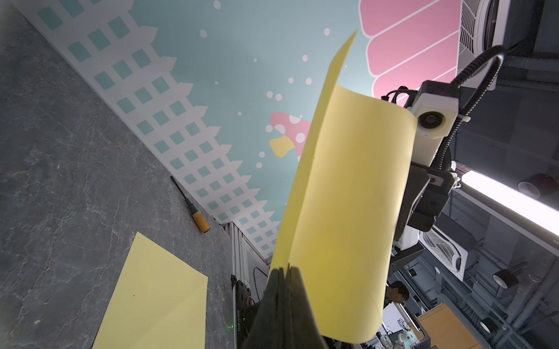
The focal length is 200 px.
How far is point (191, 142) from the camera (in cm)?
56.2
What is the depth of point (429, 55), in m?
0.61
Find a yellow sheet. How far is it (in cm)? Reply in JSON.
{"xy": [156, 310], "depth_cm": 29.6}
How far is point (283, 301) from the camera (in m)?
0.07
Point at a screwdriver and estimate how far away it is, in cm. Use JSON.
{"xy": [201, 221], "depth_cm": 50.2}
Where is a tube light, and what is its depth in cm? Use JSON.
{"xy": [492, 190], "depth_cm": 69.2}
